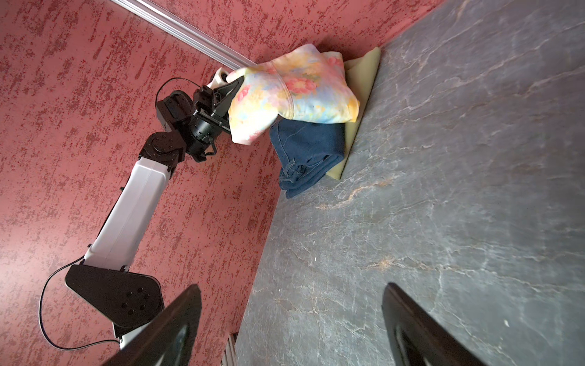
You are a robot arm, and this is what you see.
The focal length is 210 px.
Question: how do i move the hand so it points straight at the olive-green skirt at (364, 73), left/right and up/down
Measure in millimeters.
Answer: 135 millimeters right and 81 millimeters up

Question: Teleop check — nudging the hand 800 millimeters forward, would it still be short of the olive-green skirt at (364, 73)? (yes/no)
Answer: no

